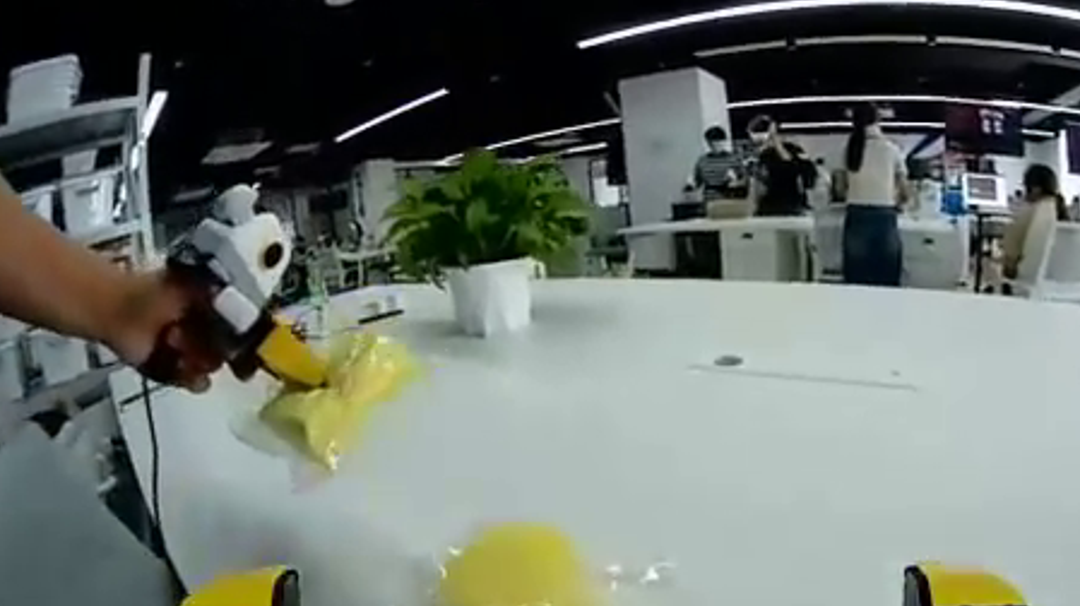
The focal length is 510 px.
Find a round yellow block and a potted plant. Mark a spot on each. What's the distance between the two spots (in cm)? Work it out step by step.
Round yellow block: pixel (520, 602), depth ~ 21.3 cm
Potted plant: pixel (472, 229), depth ~ 79.1 cm
Offset across the image ~ 36.5 cm
Depth offset = 79.1 - 21.3 = 57.8 cm
Total distance = sqrt(offset across the image**2 + depth offset**2) = sqrt(36.5**2 + 57.8**2) = 68.4 cm
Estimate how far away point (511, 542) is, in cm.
25.6
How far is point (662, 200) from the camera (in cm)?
542.0
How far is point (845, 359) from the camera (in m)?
0.62
